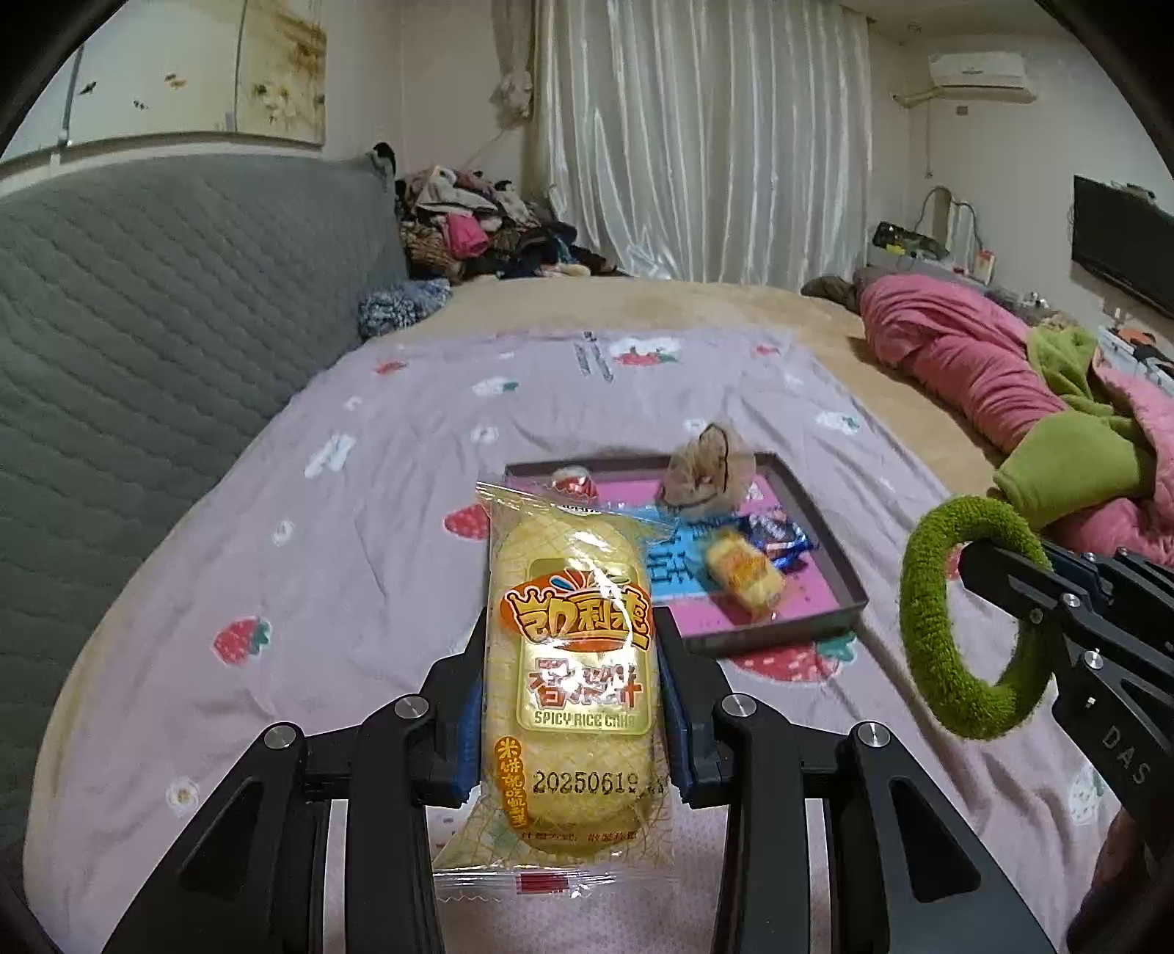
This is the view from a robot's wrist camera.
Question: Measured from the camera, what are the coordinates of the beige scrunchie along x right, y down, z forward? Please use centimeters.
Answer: (13.2, -3.3, 45.1)

